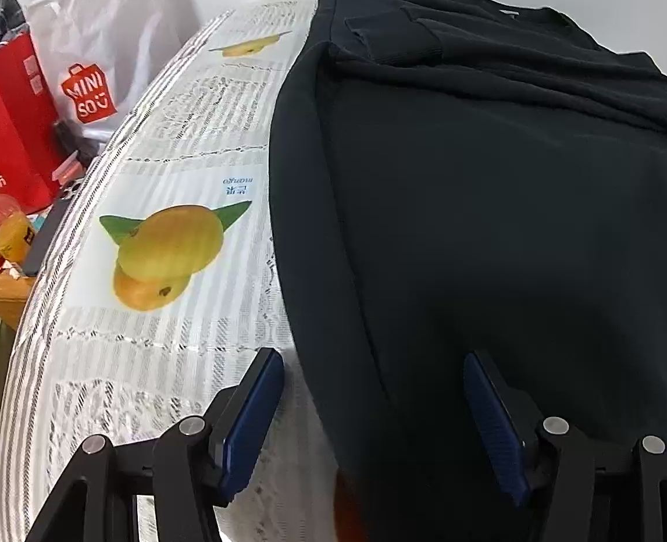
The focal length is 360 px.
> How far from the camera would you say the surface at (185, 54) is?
I'd say 30.2 centimetres.
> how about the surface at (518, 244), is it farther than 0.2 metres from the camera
No.
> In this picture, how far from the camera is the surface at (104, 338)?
Roughly 12.7 centimetres.
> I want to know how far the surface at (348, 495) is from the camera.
Maybe 9.6 centimetres.
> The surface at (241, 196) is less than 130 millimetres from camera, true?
No.
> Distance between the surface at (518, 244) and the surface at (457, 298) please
Around 4.3 centimetres.
